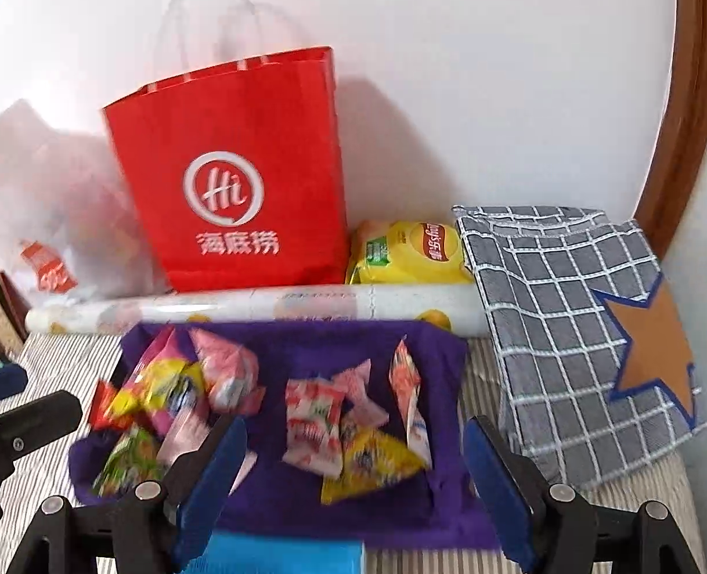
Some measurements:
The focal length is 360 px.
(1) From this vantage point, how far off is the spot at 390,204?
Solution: 46.3 cm
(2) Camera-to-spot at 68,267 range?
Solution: 34.3 cm
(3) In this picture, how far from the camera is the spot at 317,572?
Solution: 16.2 cm
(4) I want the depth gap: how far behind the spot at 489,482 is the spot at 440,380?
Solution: 21.5 cm
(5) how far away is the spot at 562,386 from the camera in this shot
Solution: 27.4 cm
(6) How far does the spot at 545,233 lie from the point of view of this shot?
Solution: 39.1 cm
